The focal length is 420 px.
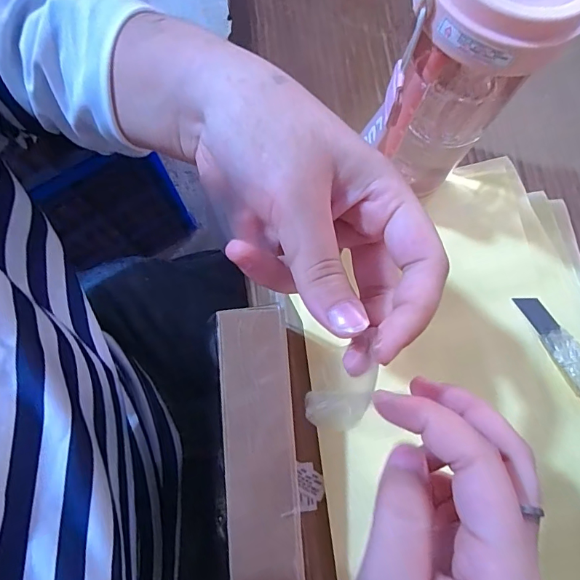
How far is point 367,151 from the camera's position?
0.165 metres

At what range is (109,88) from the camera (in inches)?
8.03

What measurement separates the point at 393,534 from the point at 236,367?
129 mm

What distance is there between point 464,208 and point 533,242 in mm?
61

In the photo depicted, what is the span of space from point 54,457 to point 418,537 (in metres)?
0.164

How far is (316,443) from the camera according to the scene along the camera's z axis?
292 millimetres

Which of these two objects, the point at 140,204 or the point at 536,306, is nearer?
the point at 536,306

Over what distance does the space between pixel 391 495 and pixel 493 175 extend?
0.294 meters

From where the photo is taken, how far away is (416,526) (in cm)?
14.2

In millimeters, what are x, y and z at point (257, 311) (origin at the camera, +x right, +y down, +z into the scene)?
(-19, 12, 250)

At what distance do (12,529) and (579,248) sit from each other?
410mm

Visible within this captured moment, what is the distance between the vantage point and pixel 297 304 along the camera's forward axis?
1.019 feet

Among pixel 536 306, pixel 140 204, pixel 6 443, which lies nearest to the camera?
pixel 6 443

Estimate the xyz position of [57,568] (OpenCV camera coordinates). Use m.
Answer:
(-0.102, 0.122, 0.192)

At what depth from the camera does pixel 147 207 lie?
0.914 meters

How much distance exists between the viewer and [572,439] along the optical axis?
0.945 feet

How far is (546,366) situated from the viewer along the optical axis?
0.300m

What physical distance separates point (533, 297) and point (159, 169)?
2.592 ft

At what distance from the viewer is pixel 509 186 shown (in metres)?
0.342

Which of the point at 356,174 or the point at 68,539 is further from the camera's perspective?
the point at 68,539

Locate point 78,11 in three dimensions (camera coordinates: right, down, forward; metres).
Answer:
(-0.101, -0.134, 0.201)

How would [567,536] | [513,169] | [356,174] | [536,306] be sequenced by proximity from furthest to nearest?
[513,169] > [536,306] > [567,536] > [356,174]

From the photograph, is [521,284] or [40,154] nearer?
[521,284]
